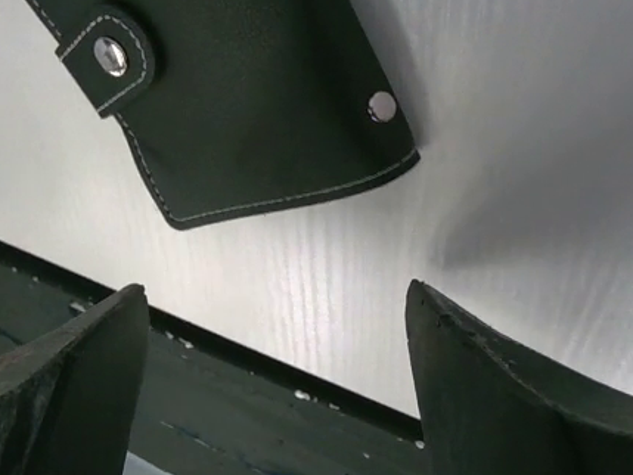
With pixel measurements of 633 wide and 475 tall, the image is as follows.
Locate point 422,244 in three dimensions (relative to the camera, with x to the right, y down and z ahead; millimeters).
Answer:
(28, 2, 152)

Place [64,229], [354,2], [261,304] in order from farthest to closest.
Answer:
[64,229], [261,304], [354,2]

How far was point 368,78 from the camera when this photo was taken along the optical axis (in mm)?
123

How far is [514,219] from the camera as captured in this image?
0.442 feet

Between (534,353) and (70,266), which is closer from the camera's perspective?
(534,353)

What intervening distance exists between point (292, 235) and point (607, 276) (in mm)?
84

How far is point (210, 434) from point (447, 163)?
0.191 metres

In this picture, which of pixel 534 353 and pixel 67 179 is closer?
pixel 534 353

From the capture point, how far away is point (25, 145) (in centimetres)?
21.7

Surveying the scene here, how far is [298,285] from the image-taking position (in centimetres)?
18.5

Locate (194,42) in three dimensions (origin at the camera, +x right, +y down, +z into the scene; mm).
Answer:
(-27, -43, 126)

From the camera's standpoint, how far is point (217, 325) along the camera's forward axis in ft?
0.731

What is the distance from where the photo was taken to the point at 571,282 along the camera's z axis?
0.137 metres

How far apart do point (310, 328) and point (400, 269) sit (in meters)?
0.048

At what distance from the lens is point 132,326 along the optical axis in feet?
0.421

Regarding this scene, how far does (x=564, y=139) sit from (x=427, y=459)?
128mm

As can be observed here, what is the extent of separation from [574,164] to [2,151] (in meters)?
0.212

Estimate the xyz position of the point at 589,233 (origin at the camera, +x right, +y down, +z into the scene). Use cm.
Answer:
(6.0, -0.1, 12.8)

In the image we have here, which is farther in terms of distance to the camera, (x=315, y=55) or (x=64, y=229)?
(x=64, y=229)

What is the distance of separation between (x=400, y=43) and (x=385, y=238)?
5.4cm

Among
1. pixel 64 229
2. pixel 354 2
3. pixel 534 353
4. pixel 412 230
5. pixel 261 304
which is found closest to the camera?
pixel 534 353

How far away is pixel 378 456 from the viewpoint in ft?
0.705

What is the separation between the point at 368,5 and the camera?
122 mm
